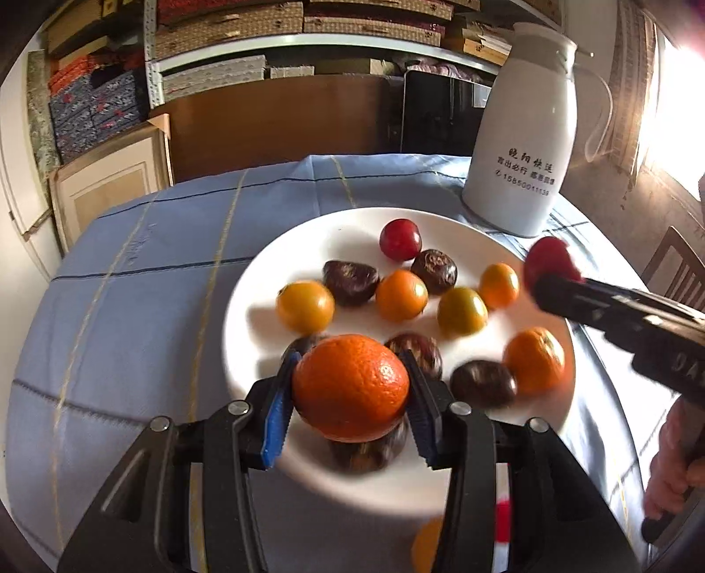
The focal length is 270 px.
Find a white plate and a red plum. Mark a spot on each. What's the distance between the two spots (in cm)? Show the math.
White plate: at (309, 238), depth ≈ 23.2 cm
Red plum: at (400, 239), depth ≈ 22.6 cm
Difference in the image plane ≈ 7.9 cm
Depth difference = 23.2 - 22.6 = 0.6 cm
Total distance = sqrt(difference in the image plane^2 + depth difference^2) = sqrt(7.9^2 + 0.6^2) = 7.9 cm
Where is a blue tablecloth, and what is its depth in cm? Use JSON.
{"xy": [132, 282], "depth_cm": 22.4}
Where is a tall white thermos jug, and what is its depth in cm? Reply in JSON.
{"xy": [525, 150], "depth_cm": 24.0}
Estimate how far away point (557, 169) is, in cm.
24.0
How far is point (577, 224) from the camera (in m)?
0.345
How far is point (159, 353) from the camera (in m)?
0.174
